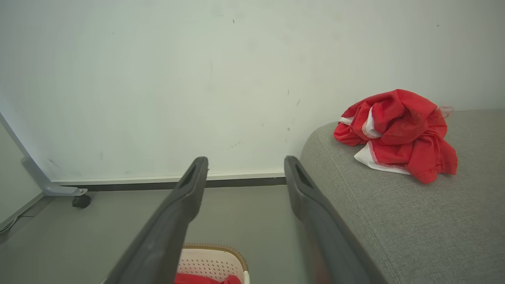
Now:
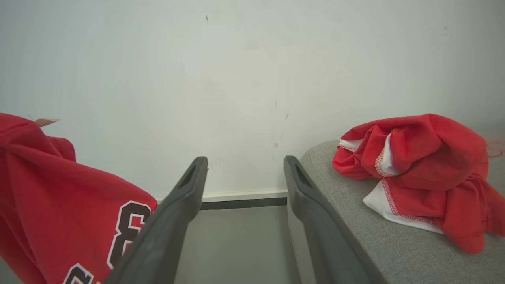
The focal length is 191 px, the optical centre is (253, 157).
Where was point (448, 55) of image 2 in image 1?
[437, 49]
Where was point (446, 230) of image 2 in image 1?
[410, 170]
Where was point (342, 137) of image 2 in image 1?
[342, 115]
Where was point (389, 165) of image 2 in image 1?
[372, 128]
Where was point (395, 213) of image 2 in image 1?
[376, 162]
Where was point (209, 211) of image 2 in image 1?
[228, 188]
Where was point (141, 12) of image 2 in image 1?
[180, 16]
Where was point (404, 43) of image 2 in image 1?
[398, 40]
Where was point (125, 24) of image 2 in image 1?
[166, 27]
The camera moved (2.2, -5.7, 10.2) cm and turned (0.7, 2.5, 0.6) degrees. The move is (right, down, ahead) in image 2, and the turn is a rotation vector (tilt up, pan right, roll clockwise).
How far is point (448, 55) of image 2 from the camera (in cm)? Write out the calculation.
Same point in image 1: (437, 49)
Lens distortion: too large to triangulate
Depth ≈ 45.0 cm
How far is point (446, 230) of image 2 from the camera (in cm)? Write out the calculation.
Same point in image 1: (410, 170)
Lens distortion: too large to triangulate
Depth ≈ 19.1 cm
